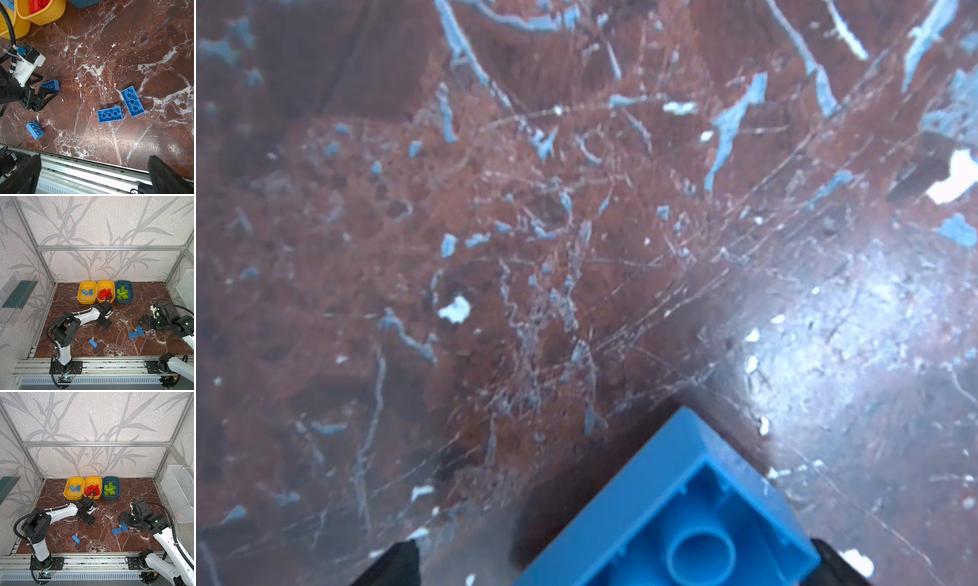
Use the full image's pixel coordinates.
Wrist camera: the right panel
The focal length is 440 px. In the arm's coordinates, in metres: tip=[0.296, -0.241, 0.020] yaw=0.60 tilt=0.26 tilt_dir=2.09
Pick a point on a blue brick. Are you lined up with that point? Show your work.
Blue brick: at (646, 578)
Spot straight below the gripper: (606, 570)
Error right in the image ≈ 0.008 m
Error up in the image ≈ 0.006 m
Image right, in the arm's axes = (cos(yaw), sin(yaw)) = (cos(0.60), sin(0.60)) = (0.825, 0.565)
Image up, in the arm's axes = (-sin(yaw), cos(yaw)) = (-0.565, 0.825)
Move = error right × image right + error up × image up = 0.008 × (0.825, 0.565) + 0.006 × (-0.565, 0.825) = (0.003, 0.009) m
Goal = tip + move = (0.296, -0.241) + (0.003, 0.009) = (0.299, -0.232) m
Distance to move = √(0.003² + 0.009²) = 0.009 m
Lined up (within 0.02 m)? 0.009 < 0.02, so yes
